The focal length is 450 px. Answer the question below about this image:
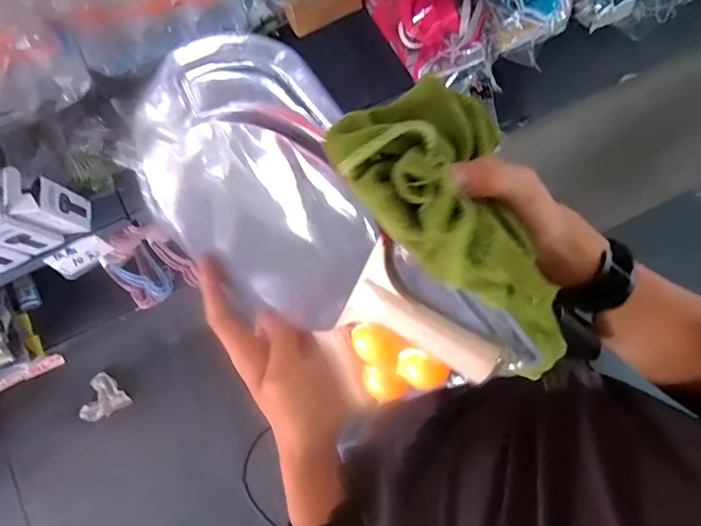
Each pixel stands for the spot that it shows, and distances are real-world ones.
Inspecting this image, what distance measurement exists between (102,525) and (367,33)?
1.713 m

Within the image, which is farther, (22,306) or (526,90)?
(526,90)

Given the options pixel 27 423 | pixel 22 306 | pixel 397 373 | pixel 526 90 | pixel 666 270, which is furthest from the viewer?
pixel 666 270

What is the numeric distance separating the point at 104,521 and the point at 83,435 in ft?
0.953

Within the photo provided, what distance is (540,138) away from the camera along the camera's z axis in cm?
195.8

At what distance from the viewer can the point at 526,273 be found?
26.5 cm

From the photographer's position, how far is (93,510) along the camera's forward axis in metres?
1.507

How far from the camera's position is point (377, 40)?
109.8cm

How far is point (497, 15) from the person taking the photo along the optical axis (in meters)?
1.008

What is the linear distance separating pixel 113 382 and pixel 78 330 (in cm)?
26.5

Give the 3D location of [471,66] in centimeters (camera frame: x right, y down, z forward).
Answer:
(28.9, -47.0, 108.3)

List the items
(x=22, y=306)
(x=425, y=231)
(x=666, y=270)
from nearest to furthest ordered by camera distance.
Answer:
(x=425, y=231)
(x=22, y=306)
(x=666, y=270)

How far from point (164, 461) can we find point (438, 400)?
155.2 centimetres

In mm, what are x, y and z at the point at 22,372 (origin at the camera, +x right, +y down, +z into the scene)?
(-965, 322, 1333)

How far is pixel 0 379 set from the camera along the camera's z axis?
131.5 centimetres

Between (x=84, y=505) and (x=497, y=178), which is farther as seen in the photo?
(x=84, y=505)

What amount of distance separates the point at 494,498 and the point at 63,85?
2.143ft

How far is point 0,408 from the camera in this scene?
1.494 metres

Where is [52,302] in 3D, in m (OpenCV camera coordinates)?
(-1.036, 0.137, 1.579)

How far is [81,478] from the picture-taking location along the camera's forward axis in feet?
5.017

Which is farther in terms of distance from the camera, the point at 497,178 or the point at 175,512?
the point at 175,512

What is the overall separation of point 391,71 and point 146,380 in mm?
1403

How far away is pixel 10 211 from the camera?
84.2cm
